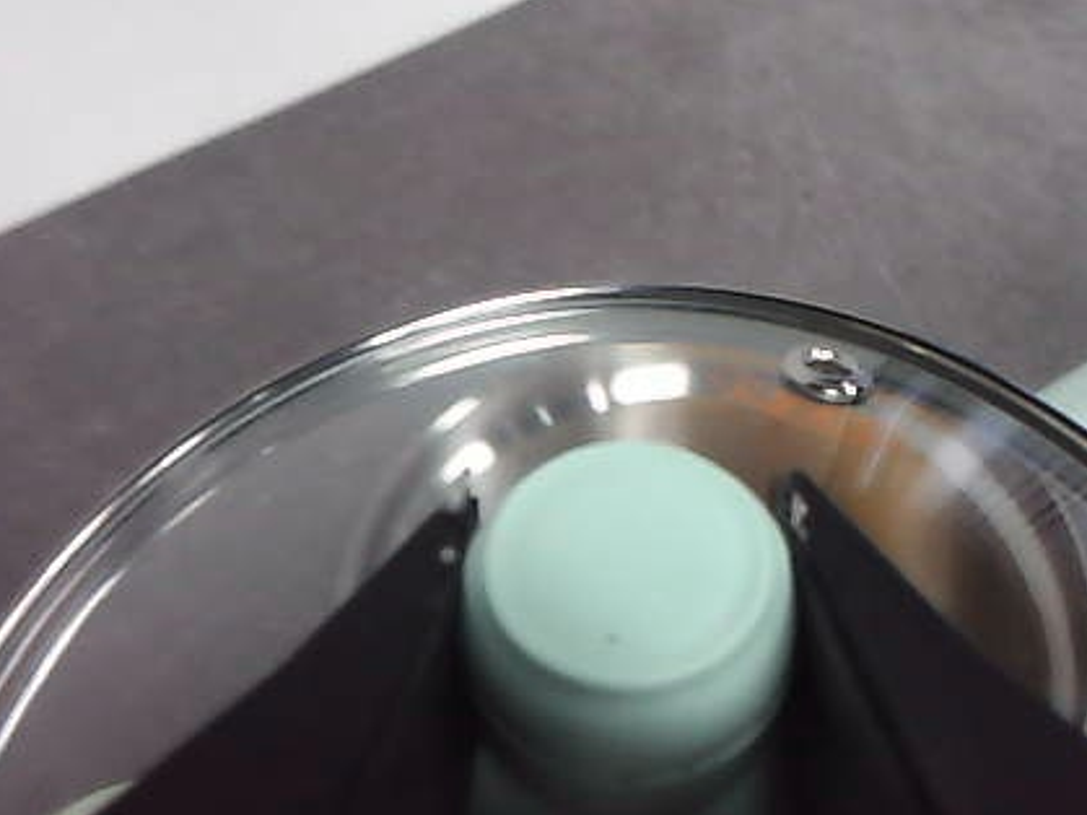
From the camera's viewpoint, would 'go left of the mint-green knob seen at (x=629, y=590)' be a good hint for finding the lid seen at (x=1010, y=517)?
No
From the camera's view, is it untrue that the lid is not to the right of the mint-green knob?
Yes
If the lid and the mint-green knob swapped places, would the lid end up farther from the camera than it is now?
No
